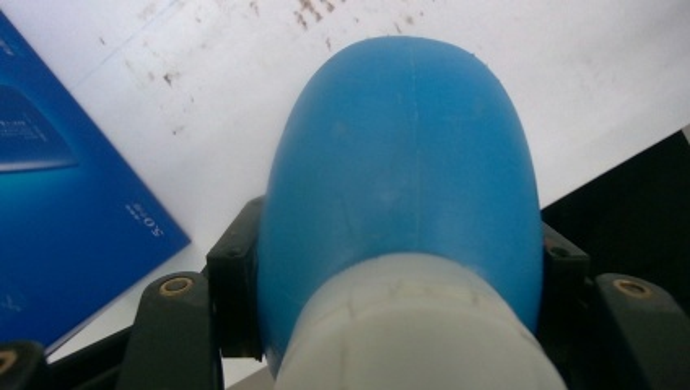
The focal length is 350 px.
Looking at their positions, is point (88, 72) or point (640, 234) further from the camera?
point (640, 234)

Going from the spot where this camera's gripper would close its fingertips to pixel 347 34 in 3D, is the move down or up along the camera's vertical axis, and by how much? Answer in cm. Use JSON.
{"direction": "up", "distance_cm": 14.7}

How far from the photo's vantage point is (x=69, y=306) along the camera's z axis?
21.8 cm

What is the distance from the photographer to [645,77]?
0.987 feet

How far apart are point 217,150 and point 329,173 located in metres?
0.286

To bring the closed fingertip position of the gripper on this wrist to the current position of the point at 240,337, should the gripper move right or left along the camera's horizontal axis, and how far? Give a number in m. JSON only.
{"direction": "left", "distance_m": 0.034}

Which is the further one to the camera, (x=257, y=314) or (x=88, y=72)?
(x=88, y=72)

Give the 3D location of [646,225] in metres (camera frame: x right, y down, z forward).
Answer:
(0.368, 0.035, 0.428)

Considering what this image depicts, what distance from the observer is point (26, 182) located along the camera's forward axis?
0.247 m

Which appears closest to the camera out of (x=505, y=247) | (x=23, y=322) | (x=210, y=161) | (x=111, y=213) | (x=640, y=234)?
(x=505, y=247)

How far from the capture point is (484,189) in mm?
73

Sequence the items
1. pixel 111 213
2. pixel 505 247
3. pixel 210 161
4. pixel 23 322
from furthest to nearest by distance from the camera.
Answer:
pixel 210 161
pixel 111 213
pixel 23 322
pixel 505 247

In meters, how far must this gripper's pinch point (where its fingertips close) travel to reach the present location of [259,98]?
0.244

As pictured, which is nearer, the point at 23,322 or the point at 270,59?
the point at 23,322

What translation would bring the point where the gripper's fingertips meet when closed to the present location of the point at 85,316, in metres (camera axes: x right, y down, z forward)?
(-0.176, 0.069, 0.110)

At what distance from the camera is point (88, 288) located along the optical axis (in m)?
0.236

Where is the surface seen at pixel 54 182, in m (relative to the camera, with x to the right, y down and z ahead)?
(-0.219, -0.010, 0.264)

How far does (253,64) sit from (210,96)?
0.050 meters

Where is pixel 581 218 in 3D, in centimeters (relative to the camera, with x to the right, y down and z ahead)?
(31.5, 3.0, 46.8)

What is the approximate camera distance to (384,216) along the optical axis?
7.0 cm

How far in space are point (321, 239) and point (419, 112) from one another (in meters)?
0.034

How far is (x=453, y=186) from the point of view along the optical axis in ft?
0.236

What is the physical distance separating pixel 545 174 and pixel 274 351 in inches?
12.30

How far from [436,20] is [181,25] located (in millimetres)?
226

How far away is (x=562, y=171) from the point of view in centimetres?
31.5

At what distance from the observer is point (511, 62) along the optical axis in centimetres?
29.8

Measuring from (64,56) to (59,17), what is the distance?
0.034m
